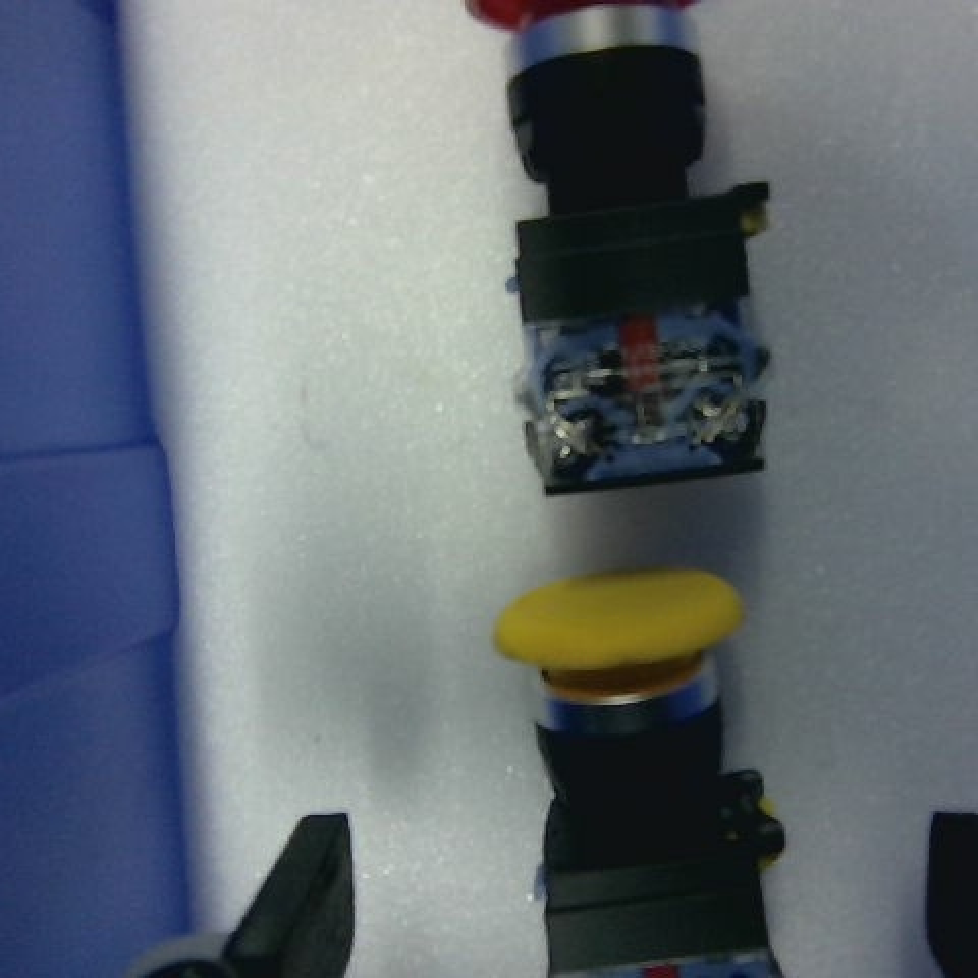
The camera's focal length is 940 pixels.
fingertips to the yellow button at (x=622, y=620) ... 41 mm.
